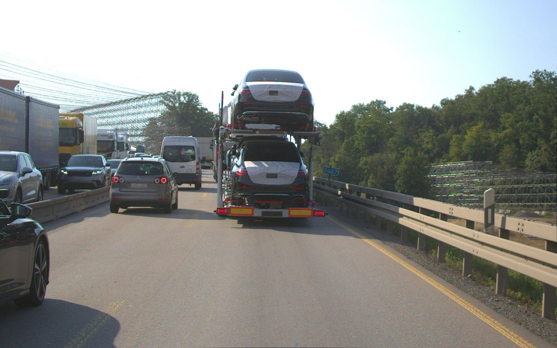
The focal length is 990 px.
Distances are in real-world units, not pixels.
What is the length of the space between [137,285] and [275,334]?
356 cm

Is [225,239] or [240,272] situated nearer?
[240,272]

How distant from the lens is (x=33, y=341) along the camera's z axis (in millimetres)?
8261

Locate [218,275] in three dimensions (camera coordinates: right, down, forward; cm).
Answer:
(-76, 137, 1308)

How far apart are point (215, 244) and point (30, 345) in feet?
31.9

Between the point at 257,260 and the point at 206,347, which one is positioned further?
the point at 257,260

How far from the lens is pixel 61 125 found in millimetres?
46176

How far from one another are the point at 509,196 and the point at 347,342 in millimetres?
4808

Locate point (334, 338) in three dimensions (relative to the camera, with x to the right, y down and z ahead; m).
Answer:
(0.50, 1.46, 8.68)

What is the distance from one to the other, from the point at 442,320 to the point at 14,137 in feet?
94.2

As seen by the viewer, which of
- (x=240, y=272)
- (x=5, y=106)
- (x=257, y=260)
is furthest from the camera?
(x=5, y=106)

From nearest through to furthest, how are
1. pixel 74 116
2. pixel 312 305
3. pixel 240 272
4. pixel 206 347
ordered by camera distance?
1. pixel 206 347
2. pixel 312 305
3. pixel 240 272
4. pixel 74 116

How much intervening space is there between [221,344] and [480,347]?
213 cm

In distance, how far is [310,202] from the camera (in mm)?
23065

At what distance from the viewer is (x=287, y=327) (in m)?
9.08

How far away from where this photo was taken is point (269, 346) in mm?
8103

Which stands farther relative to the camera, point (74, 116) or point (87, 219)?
point (74, 116)

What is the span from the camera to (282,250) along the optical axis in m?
16.8

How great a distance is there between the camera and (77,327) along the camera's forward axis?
8919 mm

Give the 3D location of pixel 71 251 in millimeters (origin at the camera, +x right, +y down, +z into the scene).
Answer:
(-3269, 1289, 15822)

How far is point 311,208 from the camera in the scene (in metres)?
22.7

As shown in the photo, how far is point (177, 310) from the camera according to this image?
9952mm

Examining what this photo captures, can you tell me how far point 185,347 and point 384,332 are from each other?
1.89 meters
